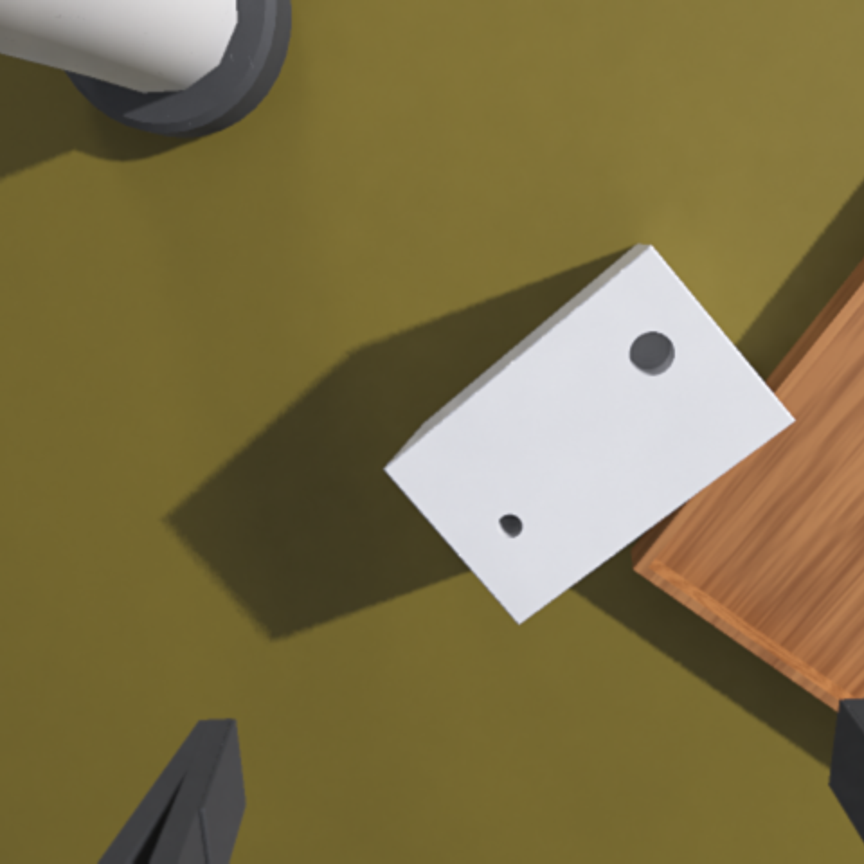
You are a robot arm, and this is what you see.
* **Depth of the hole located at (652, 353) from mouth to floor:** 1.5 cm
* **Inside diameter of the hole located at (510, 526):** 0.8 cm
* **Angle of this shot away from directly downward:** 16°
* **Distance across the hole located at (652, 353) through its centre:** 1.4 cm
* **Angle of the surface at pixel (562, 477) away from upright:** 90°
